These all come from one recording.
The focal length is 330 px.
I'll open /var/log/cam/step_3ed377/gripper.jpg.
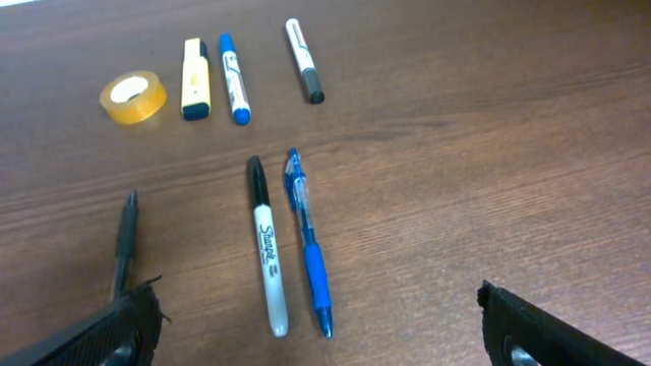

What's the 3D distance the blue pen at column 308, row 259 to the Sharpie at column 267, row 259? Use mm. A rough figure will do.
27 millimeters
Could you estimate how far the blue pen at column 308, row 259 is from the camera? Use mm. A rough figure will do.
213 millimeters
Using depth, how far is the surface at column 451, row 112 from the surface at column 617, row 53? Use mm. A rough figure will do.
194 millimeters
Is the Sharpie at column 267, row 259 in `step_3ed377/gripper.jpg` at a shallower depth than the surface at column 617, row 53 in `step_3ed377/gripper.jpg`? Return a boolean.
True
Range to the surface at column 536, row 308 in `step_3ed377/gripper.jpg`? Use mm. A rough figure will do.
76 millimeters
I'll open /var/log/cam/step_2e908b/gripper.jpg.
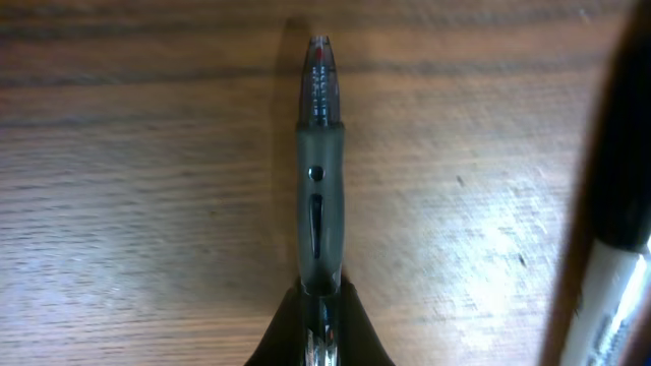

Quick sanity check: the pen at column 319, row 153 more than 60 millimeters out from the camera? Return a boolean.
True
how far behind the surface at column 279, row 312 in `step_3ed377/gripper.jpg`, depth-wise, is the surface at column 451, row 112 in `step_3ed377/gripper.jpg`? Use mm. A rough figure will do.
100 millimeters
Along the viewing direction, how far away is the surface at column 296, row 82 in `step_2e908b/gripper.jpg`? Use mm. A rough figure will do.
76 millimeters
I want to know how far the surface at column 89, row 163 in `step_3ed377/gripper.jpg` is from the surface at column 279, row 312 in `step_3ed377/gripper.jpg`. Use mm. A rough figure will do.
220 millimeters
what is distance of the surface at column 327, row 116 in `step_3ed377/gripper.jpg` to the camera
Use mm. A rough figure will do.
300 millimeters
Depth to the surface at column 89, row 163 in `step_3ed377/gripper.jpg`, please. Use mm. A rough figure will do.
285 millimeters
